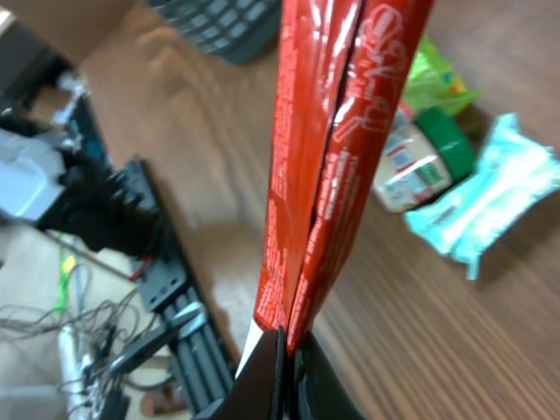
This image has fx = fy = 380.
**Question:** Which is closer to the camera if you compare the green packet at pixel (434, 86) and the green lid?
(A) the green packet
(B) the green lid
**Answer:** (B)

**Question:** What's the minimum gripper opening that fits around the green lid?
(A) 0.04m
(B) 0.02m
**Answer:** (B)

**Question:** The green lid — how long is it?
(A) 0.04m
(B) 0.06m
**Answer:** (B)

